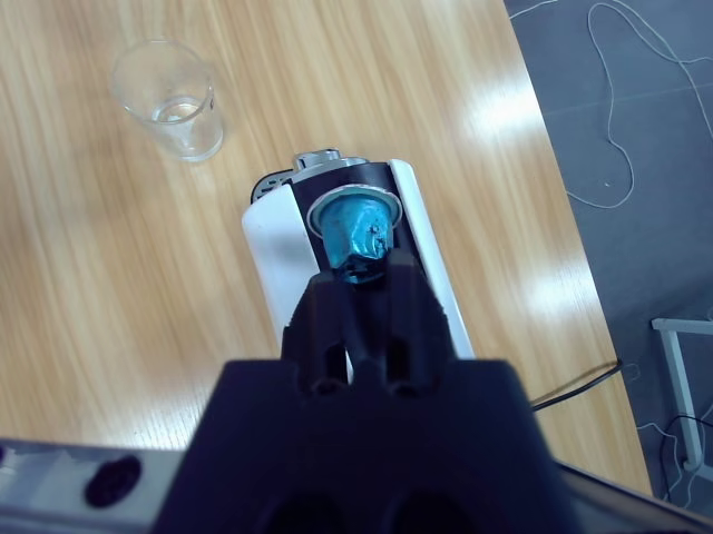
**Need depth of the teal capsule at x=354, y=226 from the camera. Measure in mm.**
Roughly 120 mm.

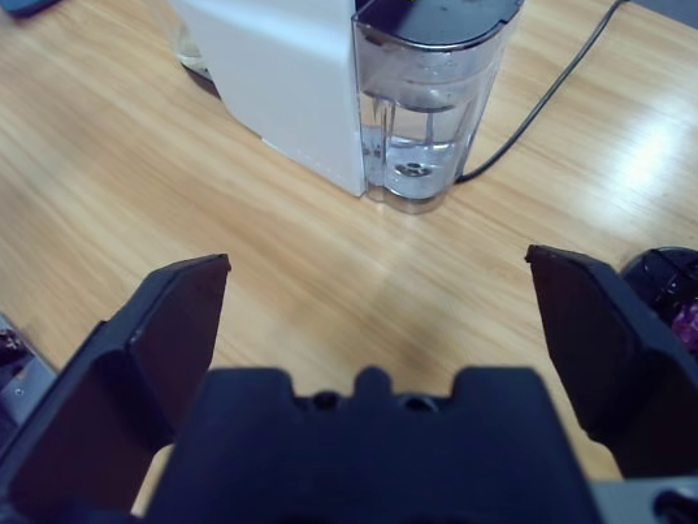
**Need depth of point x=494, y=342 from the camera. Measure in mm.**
Roughly 300 mm.

